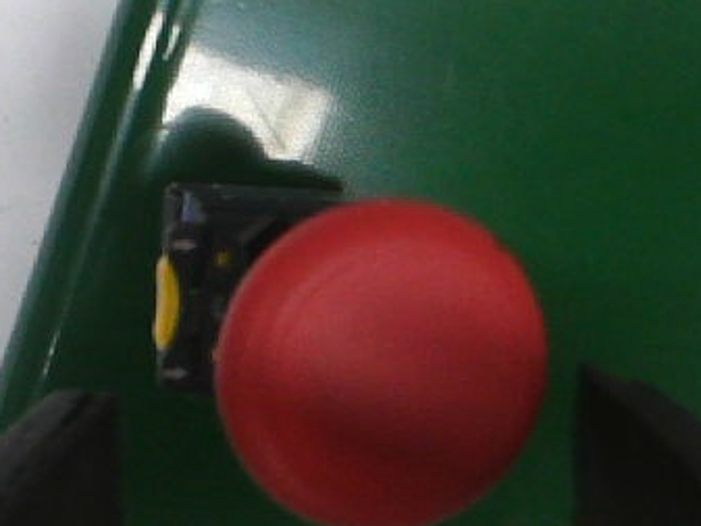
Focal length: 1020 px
- Which of the green belt at (677,140) and the red button at (381,364) is at the greater distance from the camera?
- The green belt sits farther back.
- Which is more close to camera, the point at (57,450) or the point at (117,364)?
- The closer one is the point at (57,450).
- Find the distance between the point at (46,208) and the camera. Round it.
- About 24 cm.
- Camera distance of the point at (417,38)? Round it.
- It's 18 cm away.
- Guess how far the point at (518,9) is from the lens. Round it.
- Approximately 19 cm.
- Next, the distance between the red button at (381,364) and the green belt at (677,140). Round it.
- Approximately 11 cm.
- Please report the distance between the lens and the point at (464,206). Round it.
- Roughly 19 cm from the viewpoint.
